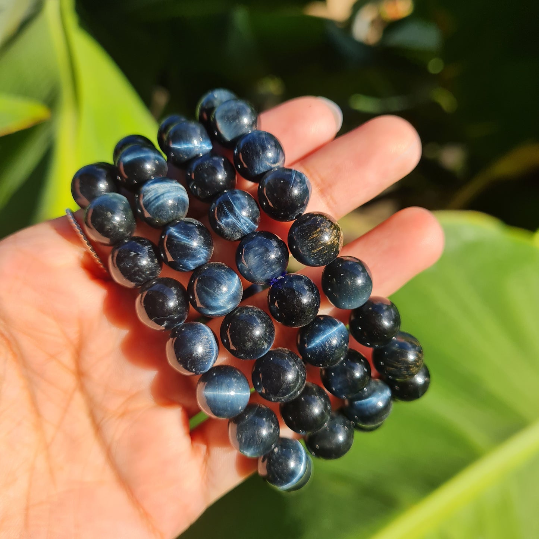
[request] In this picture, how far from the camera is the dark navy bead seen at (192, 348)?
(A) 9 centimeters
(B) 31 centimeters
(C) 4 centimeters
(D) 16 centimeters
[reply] (D) 16 centimeters
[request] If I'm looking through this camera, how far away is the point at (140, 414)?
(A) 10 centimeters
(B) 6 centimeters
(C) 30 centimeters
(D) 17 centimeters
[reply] (D) 17 centimeters
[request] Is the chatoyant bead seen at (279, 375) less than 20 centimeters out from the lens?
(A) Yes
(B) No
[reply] (A) Yes
